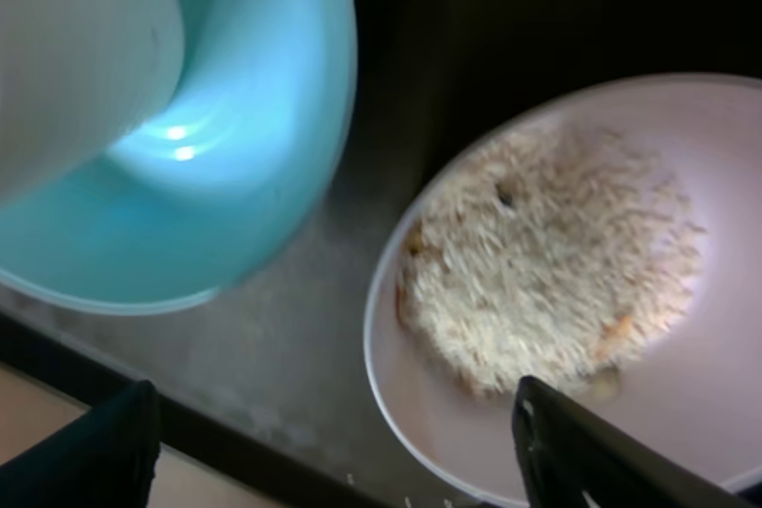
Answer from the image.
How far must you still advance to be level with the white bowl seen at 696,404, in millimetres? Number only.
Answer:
44
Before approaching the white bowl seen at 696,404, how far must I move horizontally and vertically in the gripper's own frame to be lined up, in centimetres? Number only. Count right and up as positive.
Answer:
(12.2, -3.7)
